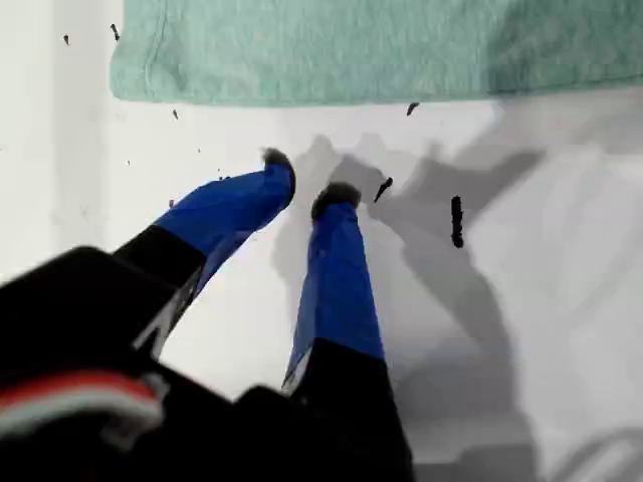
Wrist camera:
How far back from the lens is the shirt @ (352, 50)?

171 mm.

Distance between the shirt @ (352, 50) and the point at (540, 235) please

88 mm.

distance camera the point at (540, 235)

159 mm.

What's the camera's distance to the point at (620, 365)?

156 mm.

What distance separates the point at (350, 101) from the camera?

176 mm.

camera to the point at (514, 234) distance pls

163 mm.

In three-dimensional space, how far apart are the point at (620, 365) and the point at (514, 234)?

52 mm.

